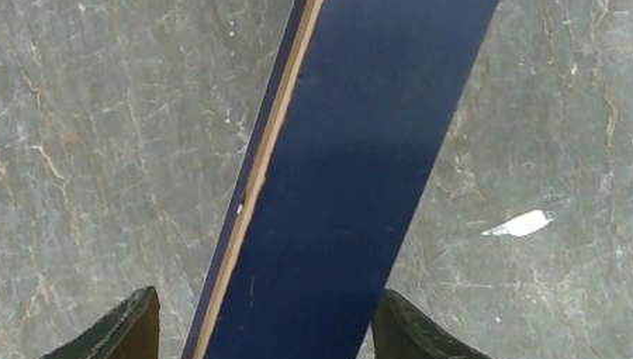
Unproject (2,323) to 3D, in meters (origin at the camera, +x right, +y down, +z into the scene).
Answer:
(-0.298, 0.135, 0.548)

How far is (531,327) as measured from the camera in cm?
39.5

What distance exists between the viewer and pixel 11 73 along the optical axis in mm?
504

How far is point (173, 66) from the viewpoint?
1.486 feet

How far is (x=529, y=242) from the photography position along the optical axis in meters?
0.389

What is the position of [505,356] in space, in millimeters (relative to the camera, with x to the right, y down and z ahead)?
(124, 117, 402)

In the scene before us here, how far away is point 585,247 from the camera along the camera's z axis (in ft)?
1.243

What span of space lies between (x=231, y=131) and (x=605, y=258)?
259mm

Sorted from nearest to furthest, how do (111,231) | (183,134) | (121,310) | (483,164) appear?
(121,310) → (483,164) → (183,134) → (111,231)

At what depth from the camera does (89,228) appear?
0.499 metres

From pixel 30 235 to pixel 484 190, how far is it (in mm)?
383

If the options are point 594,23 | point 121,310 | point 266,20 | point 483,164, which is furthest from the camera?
point 266,20

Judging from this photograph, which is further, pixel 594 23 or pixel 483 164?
pixel 483 164

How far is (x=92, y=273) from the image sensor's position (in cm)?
50.5

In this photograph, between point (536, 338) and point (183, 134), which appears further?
point (183, 134)

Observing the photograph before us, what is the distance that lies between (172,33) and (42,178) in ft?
0.578

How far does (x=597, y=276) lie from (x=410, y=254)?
11.4cm

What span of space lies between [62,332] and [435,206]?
1.147 ft

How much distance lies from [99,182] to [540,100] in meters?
0.335

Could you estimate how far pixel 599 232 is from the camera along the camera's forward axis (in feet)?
1.231

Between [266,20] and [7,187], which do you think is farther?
[7,187]

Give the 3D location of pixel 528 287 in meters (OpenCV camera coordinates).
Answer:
(0.134, 0.070, 0.393)

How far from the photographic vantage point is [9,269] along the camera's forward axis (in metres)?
0.535
